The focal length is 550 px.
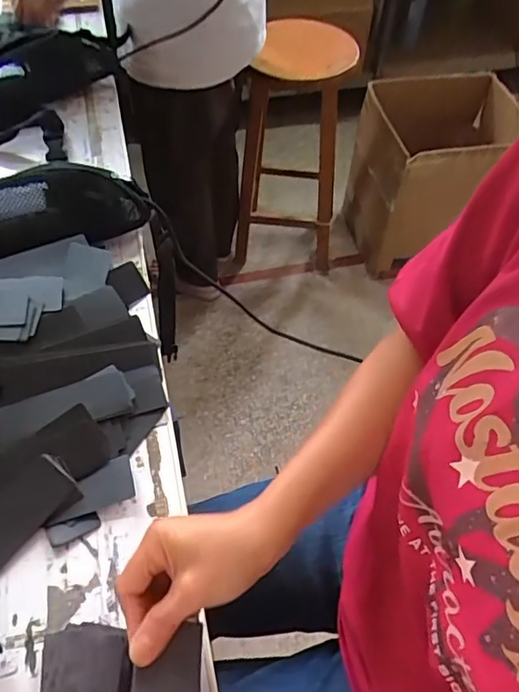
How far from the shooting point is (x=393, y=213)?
1.44 meters

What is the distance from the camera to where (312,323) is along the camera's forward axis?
1.56 meters

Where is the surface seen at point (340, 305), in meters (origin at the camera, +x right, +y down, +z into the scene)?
(0.234, -0.119, 1.596)

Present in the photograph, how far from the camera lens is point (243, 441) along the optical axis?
1.41 metres

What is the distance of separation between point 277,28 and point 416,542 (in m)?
1.22

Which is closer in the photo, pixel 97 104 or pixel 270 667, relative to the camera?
pixel 270 667

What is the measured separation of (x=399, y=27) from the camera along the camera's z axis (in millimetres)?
2074

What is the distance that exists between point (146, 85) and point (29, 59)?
246mm

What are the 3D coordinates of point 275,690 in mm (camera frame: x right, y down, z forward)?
(15, 326, 520)

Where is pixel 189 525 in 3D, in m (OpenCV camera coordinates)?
(-0.051, 0.130, 0.398)

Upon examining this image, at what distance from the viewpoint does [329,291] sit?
5.265 ft

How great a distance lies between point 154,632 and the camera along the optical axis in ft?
1.22

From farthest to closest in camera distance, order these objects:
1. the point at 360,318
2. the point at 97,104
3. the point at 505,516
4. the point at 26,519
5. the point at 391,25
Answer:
the point at 391,25 > the point at 360,318 > the point at 97,104 > the point at 26,519 > the point at 505,516

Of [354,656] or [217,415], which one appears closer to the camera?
[354,656]

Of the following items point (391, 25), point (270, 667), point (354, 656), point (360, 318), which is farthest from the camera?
point (391, 25)

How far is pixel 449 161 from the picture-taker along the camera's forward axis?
4.609ft

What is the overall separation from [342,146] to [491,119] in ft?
1.81

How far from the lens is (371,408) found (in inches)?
17.04

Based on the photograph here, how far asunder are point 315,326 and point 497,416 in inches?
50.24

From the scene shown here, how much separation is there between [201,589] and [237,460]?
1015 mm

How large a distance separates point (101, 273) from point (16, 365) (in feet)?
0.50

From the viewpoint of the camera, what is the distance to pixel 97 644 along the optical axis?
16.43 inches

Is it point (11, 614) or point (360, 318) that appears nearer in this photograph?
point (11, 614)
